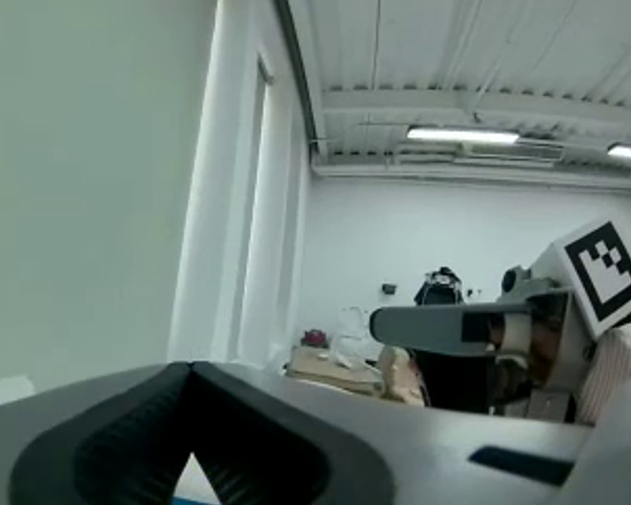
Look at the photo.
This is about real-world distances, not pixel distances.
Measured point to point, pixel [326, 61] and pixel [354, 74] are 0.29 meters apart.
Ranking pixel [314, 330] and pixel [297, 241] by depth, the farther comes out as pixel [314, 330].
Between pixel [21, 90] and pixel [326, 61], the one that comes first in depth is pixel [21, 90].
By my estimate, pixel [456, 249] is 3.85 meters from the camera.
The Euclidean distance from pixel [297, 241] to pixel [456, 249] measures 2.02 meters.
